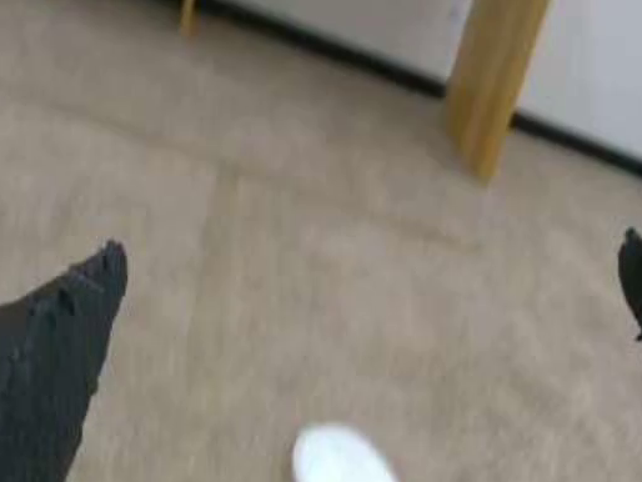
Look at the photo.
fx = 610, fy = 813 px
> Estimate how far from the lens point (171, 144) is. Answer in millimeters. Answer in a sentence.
Measured from the camera, point (171, 144) is 1053 millimeters away.
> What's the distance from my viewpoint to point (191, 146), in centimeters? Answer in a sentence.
Point (191, 146) has a depth from the camera of 106.8 centimeters.
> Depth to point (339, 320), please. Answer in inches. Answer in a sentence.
In this image, the depth of point (339, 320) is roughly 32.8 inches.
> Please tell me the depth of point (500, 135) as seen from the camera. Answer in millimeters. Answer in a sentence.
Seen from the camera, point (500, 135) lies at a depth of 1362 millimeters.
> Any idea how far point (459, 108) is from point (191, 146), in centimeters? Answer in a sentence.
The distance separating point (459, 108) and point (191, 146) is roughly 78.2 centimeters.
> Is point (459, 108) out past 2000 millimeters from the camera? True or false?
False
